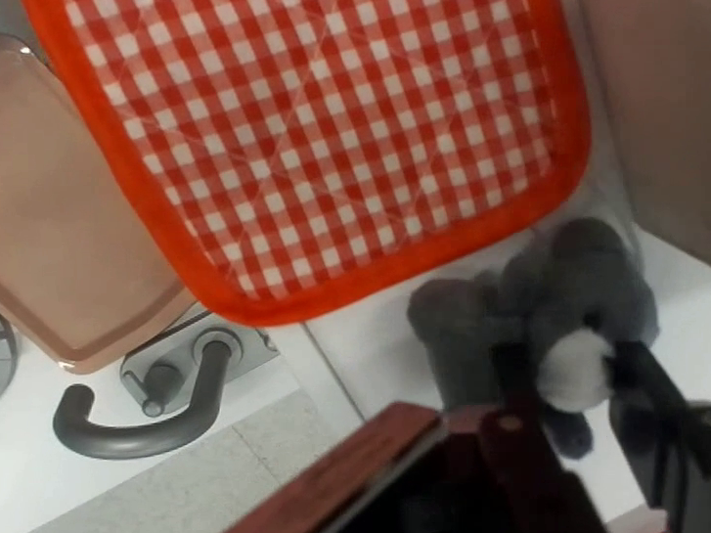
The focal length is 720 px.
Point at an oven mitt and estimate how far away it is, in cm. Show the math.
Position in the image: (314, 124)
Opposite edges: (100, 147), (589, 147)
Span in the image = 589 − 100 = 489 px
Physical span ≈ 11.2 cm
Depth = focal length × physical span ÷ span in the image = 720 × 11.2 ÷ 489 = 16.5 cm
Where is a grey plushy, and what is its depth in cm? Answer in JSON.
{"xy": [549, 303], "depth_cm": 16.6}
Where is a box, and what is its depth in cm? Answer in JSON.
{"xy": [690, 113], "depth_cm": 14.0}
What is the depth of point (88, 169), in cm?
50.6
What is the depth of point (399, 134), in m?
0.167
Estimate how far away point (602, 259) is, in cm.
17.0
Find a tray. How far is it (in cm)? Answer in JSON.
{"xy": [22, 201], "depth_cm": 50.7}
